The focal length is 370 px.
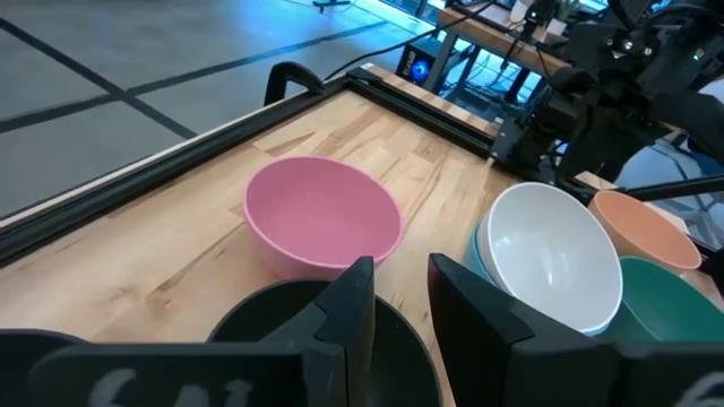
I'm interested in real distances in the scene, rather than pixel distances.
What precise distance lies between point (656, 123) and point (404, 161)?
330mm

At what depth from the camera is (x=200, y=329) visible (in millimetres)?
292

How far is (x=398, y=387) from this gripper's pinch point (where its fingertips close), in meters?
0.18

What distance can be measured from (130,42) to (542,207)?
2.79m

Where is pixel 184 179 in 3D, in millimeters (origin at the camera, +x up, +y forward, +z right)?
(32, 408, -202)

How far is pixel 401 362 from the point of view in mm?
263

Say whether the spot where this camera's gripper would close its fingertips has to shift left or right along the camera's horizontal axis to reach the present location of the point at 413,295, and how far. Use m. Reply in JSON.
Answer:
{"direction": "right", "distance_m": 0.040}

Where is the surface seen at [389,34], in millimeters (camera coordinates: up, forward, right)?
(1989, 4193, 278)

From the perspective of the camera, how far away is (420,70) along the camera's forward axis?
246.5cm

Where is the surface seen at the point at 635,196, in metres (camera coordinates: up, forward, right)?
(0.019, 0.608, 0.452)

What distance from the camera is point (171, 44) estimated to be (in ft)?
8.06

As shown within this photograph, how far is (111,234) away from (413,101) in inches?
22.72

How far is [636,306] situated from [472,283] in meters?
0.50

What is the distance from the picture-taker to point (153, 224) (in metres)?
0.35

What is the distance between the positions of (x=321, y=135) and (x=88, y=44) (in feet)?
7.85

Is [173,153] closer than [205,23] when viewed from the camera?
Yes

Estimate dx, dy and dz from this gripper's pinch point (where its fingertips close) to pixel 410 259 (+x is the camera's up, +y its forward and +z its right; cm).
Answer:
(-4.1, 31.6, 4.2)

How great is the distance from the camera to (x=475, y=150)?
68.2cm

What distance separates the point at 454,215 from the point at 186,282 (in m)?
0.35

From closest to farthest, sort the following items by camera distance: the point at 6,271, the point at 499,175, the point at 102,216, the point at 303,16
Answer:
the point at 6,271 < the point at 102,216 < the point at 499,175 < the point at 303,16

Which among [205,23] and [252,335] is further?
[205,23]

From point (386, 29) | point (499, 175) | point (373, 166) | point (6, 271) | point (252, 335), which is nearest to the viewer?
point (252, 335)

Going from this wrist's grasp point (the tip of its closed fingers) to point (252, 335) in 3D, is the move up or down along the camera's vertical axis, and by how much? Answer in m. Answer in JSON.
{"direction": "down", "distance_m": 0.068}

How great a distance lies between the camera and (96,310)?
0.912 ft

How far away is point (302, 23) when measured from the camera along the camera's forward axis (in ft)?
11.79

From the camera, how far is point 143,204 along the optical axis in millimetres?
364

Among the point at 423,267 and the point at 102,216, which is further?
the point at 423,267
